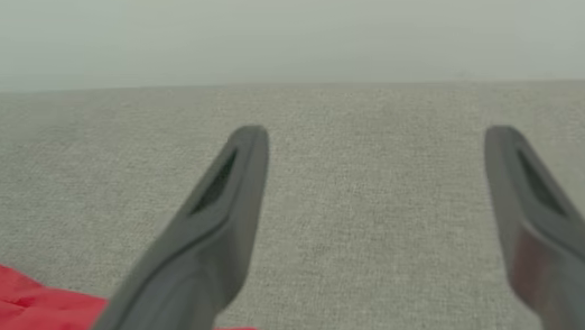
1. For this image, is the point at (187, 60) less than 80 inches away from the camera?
yes
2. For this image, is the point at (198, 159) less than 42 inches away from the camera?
yes
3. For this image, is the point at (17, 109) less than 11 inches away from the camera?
no
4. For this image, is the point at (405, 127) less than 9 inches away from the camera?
no
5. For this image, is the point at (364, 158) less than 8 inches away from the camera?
no
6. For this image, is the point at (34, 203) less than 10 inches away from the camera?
no
